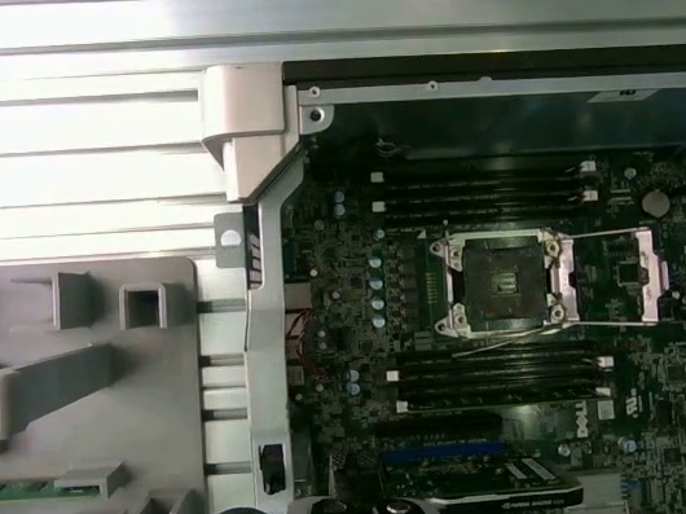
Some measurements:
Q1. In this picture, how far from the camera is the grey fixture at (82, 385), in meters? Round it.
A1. I'd say 0.32 m.

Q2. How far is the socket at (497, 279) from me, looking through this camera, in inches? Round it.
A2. Roughly 14 in from the viewpoint.

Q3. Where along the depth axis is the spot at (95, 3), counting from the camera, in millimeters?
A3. Its depth is about 384 mm.

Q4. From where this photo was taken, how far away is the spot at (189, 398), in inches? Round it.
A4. 14 in, roughly.

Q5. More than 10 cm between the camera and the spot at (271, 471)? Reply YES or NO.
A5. YES

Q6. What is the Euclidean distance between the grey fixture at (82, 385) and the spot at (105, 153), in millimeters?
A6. I'd say 170 mm.

